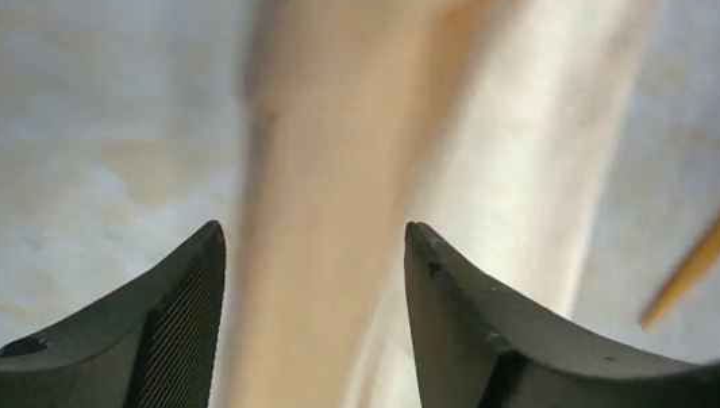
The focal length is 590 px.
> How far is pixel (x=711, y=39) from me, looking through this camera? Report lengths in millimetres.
293 millimetres
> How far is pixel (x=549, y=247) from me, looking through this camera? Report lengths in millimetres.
299 millimetres
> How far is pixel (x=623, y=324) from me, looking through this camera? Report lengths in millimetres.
361 millimetres
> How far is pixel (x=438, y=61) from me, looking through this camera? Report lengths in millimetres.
222 millimetres
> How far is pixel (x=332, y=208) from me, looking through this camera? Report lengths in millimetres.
227 millimetres
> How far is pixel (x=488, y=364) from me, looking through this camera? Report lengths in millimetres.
76 millimetres
